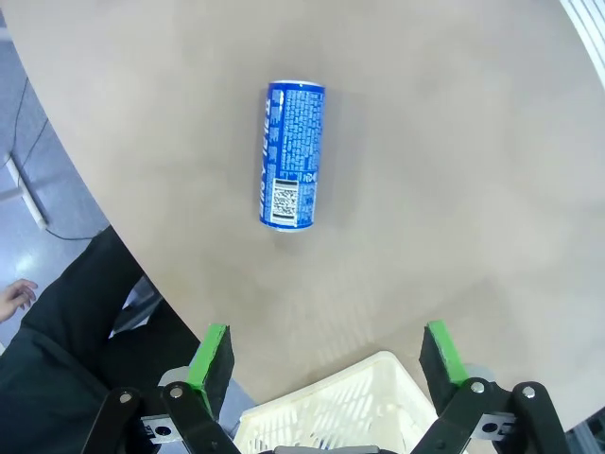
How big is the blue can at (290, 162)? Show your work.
Real size ≈ 13.1 cm
Edges: (286, 231), (296, 81)
Size in pixels = √((296 − 286)² + (231 − 81)²) = 150 px
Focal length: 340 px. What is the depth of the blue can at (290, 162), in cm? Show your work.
Depth = focal length × real size ÷ size in pixels = 340 × 13.1 ÷ 150 = 29.7 cm
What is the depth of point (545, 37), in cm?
25.0
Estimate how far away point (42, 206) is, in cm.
145.2
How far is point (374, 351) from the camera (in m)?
0.395
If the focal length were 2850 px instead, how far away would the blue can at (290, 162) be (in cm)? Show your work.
Depth = focal length × real size ÷ size in pixels = 2850 × 13.1 ÷ 150 = 248.9 cm
